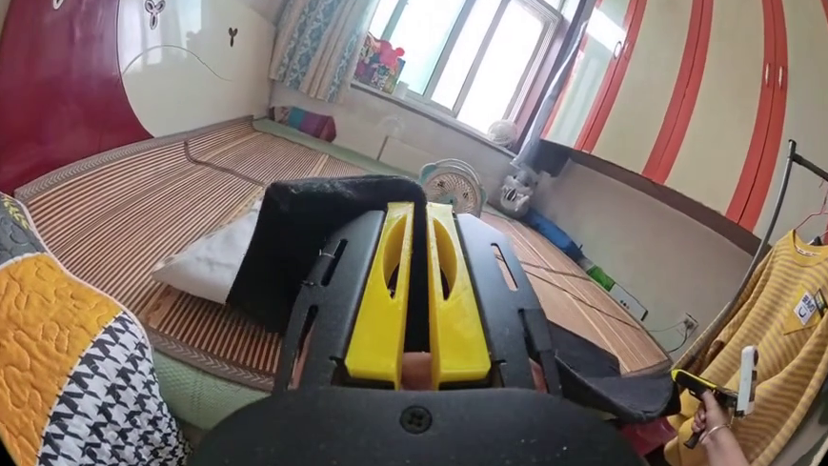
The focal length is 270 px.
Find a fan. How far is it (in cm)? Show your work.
Pixel: (454, 183)
Edges: (421, 170), (486, 199)
Size in pixels = √((486 − 421)² + (199 − 170)²) = 71 px
Real size ≈ 32.0 cm
Distance from the camera = focal length × real size / size in pixels = 270 × 32.0 / 71 = 121.7 cm
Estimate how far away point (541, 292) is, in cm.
109.2
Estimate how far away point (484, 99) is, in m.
2.466
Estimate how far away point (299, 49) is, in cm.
160.8
